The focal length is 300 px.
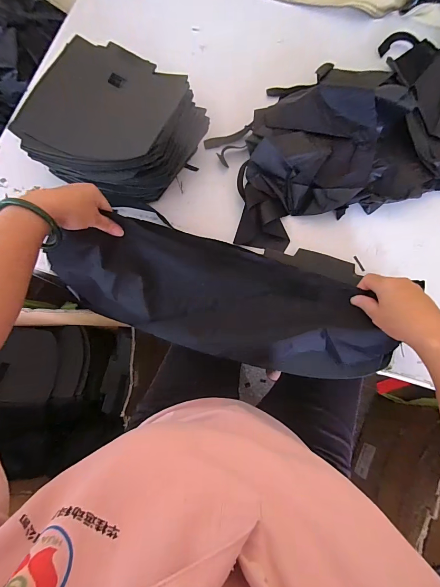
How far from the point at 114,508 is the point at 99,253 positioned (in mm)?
355

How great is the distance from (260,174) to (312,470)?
0.443 metres

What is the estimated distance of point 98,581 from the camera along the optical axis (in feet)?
0.547

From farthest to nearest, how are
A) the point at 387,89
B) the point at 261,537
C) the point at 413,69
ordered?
the point at 413,69, the point at 387,89, the point at 261,537

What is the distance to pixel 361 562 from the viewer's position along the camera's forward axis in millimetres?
203

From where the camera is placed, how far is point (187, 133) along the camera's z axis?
502 millimetres

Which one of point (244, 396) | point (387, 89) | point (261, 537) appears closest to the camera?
point (261, 537)

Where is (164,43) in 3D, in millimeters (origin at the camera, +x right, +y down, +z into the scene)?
(-118, -545, 667)

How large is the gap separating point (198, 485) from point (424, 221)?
1.725 ft

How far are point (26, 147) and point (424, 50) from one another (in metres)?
0.758

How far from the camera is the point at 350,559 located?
0.203 m

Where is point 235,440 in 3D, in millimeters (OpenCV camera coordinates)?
(16, 147, 300)

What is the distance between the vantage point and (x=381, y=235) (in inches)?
19.96

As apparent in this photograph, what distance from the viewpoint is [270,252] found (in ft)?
1.629

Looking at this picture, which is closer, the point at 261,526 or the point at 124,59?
the point at 261,526

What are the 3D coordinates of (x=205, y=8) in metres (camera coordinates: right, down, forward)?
(-0.029, -0.618, 0.663)

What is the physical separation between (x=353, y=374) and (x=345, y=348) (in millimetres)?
44

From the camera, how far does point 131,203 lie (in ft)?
1.776

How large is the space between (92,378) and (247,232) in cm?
66.5

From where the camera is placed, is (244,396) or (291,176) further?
(244,396)

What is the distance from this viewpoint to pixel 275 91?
23.08 inches

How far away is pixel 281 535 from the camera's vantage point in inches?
8.18
